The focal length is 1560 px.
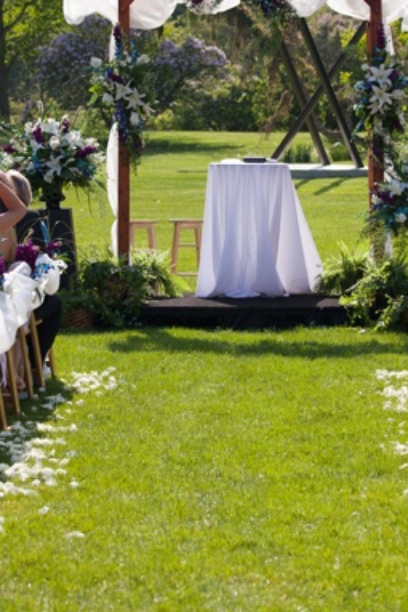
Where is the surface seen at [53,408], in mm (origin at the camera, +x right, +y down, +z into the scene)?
(-1029, 698, 10767)

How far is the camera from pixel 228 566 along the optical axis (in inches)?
262

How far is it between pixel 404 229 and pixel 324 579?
7.85 m

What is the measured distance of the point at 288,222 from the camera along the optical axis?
1548cm

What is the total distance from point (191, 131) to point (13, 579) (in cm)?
3677

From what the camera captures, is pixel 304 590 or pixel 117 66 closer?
pixel 304 590

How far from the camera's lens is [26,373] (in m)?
11.2

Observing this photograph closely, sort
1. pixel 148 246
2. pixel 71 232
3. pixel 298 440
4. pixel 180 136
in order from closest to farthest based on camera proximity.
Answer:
pixel 298 440 < pixel 71 232 < pixel 148 246 < pixel 180 136

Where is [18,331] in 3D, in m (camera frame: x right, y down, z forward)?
(-1.31, 0.18, 11.10)

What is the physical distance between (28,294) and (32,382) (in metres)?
1.16

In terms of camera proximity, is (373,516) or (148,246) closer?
(373,516)

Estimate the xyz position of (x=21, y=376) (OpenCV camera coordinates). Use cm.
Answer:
(-131, 50, 1132)

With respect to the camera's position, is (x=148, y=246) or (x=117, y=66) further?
(x=148, y=246)

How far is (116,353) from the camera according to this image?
13.4 meters

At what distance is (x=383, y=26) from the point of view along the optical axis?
53.1ft

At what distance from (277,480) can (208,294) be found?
7093 mm

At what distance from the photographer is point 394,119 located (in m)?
15.3

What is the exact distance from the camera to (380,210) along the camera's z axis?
14143 millimetres

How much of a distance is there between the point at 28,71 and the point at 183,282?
35.4 metres

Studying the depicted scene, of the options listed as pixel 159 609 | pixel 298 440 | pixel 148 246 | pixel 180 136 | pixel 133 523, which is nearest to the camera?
pixel 159 609

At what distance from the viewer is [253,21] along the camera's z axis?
1555cm

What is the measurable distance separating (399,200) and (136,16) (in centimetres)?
385

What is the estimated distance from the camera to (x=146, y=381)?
12.0 metres
